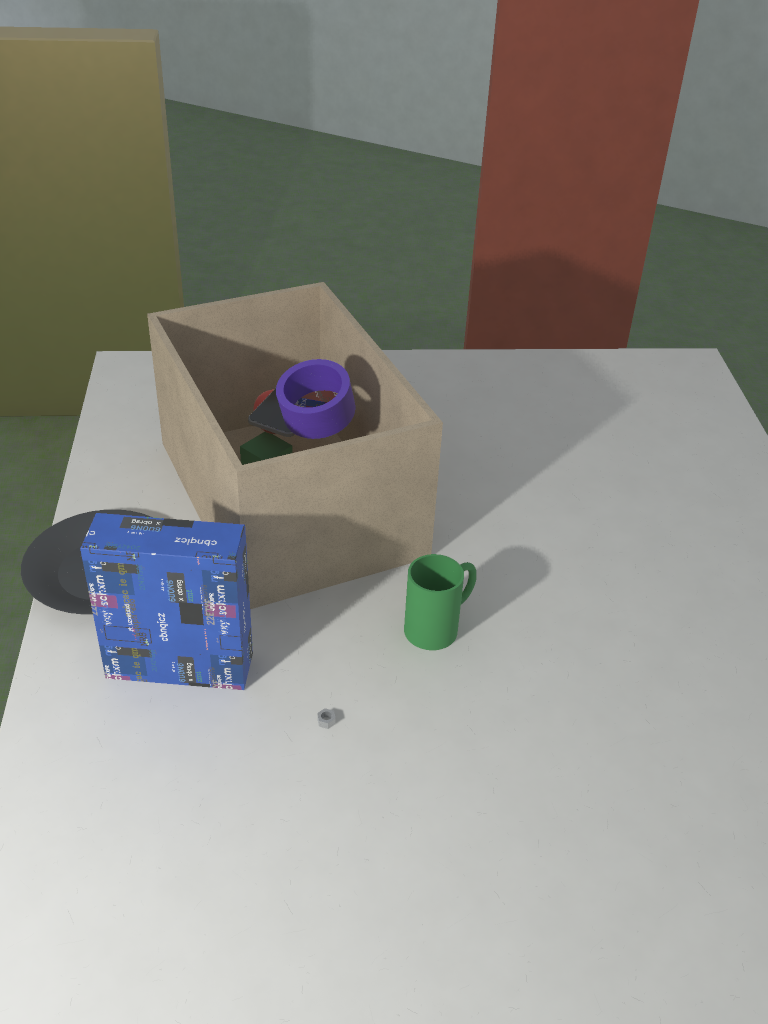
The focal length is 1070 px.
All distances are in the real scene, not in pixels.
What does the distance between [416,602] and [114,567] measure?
0.352 m

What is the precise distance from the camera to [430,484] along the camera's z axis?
53.11 inches

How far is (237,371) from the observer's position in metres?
1.574

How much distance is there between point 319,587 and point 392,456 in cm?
20.7

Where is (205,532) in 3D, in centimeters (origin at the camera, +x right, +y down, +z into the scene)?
(-19.1, 2.2, 114.7)

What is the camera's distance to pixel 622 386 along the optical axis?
69.89 inches

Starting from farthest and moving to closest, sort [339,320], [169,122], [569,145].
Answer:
[169,122] > [569,145] > [339,320]

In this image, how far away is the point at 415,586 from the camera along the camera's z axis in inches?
49.27

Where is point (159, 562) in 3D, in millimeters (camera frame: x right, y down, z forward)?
(-235, 53, 1125)

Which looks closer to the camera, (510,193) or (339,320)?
(339,320)

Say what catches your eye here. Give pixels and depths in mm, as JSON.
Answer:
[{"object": "box", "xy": [170, 600], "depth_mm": 1160}]

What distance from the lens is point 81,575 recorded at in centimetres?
137.7

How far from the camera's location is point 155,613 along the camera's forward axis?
117.5 centimetres

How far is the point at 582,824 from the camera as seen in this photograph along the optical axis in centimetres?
112.4

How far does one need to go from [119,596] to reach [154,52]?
6.085ft

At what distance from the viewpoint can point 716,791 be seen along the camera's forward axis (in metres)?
1.162

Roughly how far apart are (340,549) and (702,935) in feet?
1.973

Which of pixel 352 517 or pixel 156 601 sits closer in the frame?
pixel 156 601
